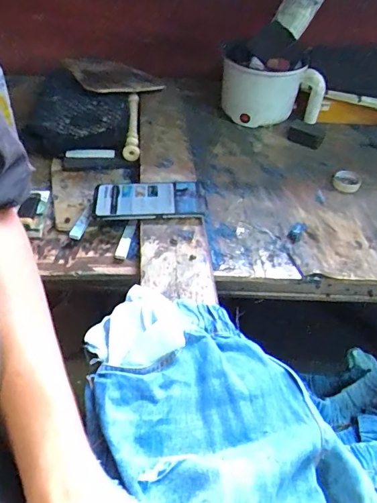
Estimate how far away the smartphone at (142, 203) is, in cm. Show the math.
Edges: (93, 202), (205, 199)
Actual size across the line of sight: about 16.5 cm
Size in pixels = sqrt((205 - 93)^2 + (202 - 199)^2) = 112 px
Focal length: about 400 px
Distance from the camera = focal length * actual size / size in pixels = 400 * 16.5 / 112 = 58.9 cm
